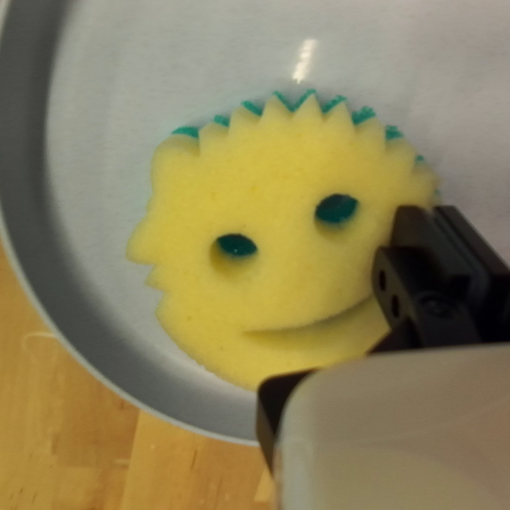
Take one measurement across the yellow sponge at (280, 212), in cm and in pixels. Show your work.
Actual size: about 9.7 cm
Endpoints: (220, 377), (321, 104)
Size in pixels = sqrt((321 - 220)^2 + (377 - 104)^2) = 291 px
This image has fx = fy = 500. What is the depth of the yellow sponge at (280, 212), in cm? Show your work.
Distance from the camera = focal length * actual size / size in pixels = 500 * 9.7 / 291 = 16.7 cm
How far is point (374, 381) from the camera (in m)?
0.075
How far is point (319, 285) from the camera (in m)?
0.162
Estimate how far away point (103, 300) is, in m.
0.207
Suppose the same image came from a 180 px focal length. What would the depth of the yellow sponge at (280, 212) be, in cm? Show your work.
Distance from the camera = focal length * actual size / size in pixels = 180 * 9.7 / 291 = 6.0 cm
